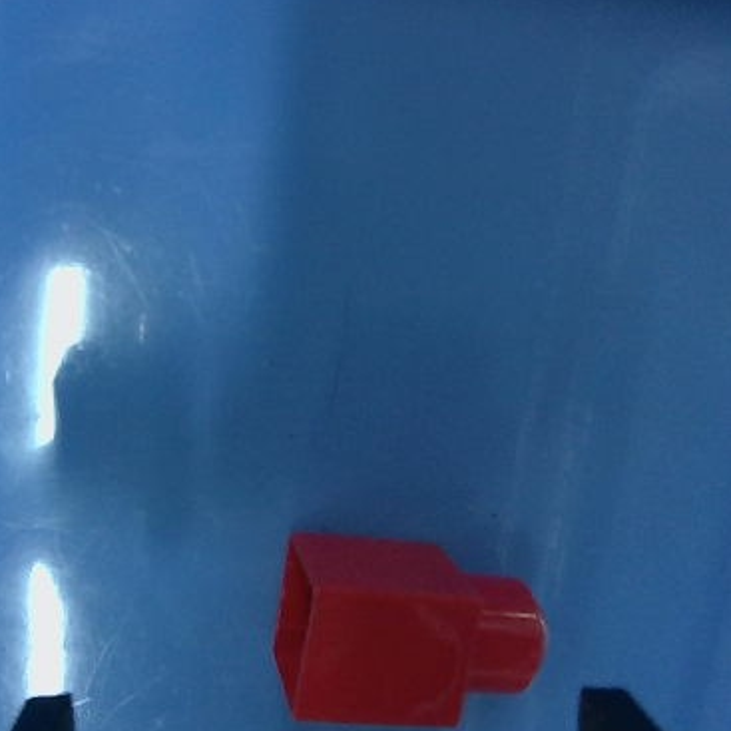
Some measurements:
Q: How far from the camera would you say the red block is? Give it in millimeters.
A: 209 mm.
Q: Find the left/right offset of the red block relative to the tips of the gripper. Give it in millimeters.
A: Right: 19 mm.
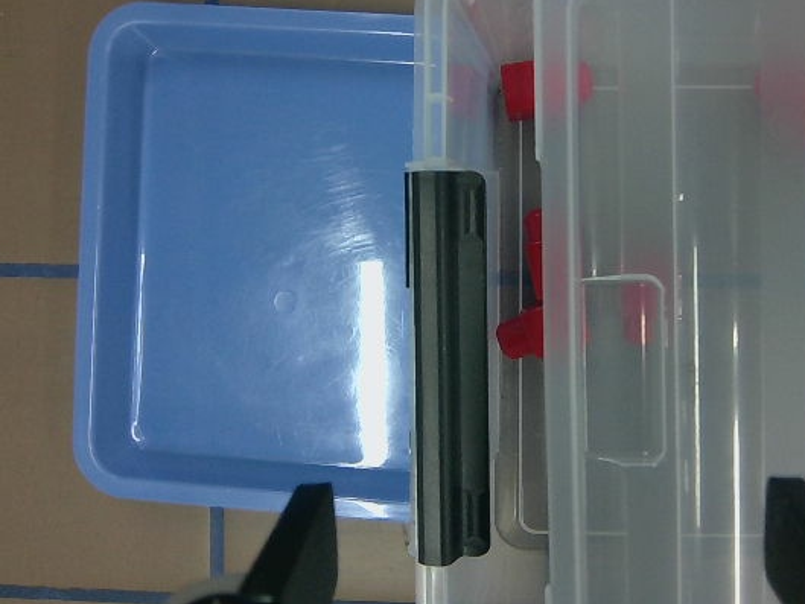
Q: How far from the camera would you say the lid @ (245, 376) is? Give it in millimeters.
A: 495 mm.
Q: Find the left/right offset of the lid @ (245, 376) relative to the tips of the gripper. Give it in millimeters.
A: Left: 187 mm.
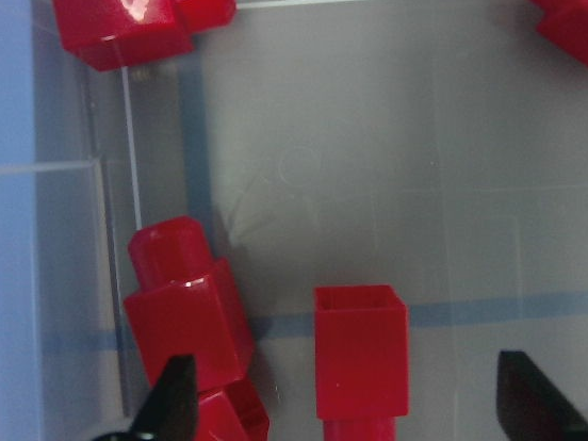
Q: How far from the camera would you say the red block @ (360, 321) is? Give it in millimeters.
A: 165 mm.
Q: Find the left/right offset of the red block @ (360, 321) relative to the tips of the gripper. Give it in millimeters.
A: Right: 6 mm.
